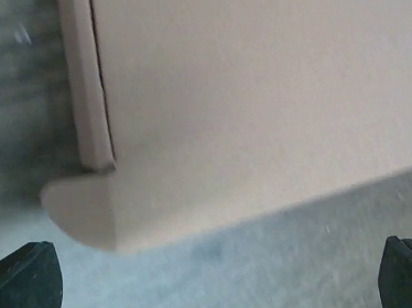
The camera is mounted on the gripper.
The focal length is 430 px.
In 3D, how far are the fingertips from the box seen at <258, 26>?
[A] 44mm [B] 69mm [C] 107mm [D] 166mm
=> C
